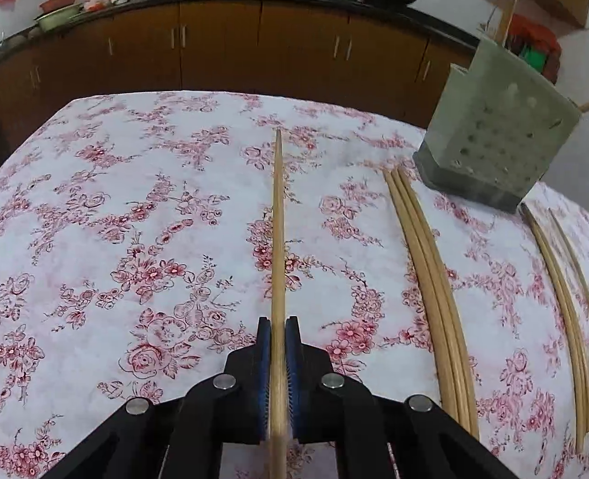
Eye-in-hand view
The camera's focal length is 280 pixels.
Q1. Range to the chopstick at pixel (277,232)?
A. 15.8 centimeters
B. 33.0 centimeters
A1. A. 15.8 centimeters

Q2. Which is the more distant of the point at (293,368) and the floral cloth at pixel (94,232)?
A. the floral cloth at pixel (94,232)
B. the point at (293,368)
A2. A. the floral cloth at pixel (94,232)

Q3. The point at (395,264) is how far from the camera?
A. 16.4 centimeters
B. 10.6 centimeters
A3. A. 16.4 centimeters

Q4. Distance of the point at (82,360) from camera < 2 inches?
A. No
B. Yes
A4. A. No

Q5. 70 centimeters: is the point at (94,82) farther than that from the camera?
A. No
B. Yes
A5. B. Yes

